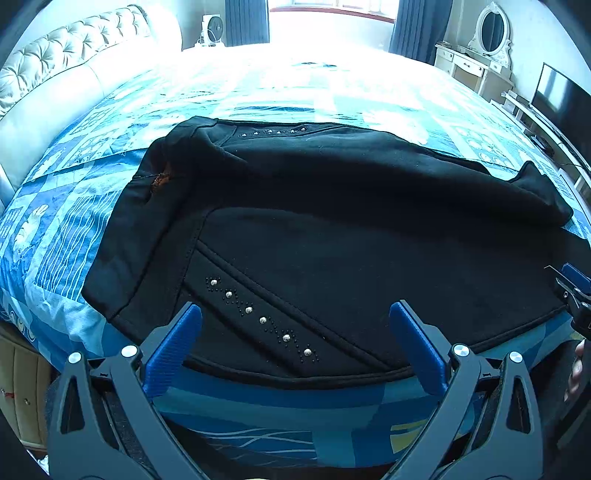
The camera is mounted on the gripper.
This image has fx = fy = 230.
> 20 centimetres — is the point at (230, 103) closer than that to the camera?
no
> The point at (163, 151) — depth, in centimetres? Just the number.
20.5
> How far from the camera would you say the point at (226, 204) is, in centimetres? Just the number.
19.3
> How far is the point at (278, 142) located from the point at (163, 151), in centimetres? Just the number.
12.7
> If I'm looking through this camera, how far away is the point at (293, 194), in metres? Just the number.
0.201
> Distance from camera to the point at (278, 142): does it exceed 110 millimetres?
yes
